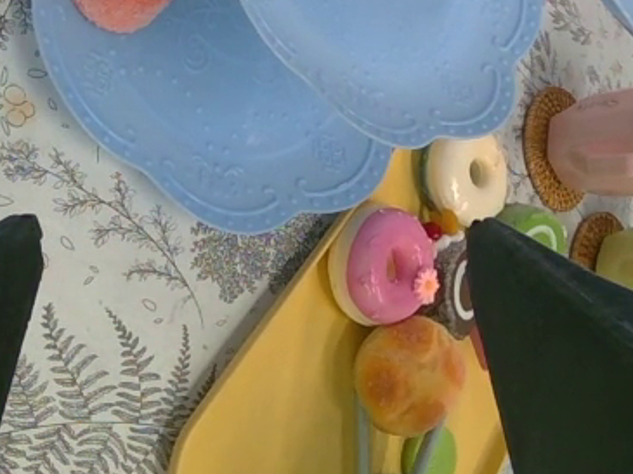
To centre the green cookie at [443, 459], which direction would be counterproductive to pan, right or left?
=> left
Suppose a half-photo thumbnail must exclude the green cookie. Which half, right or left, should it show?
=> left
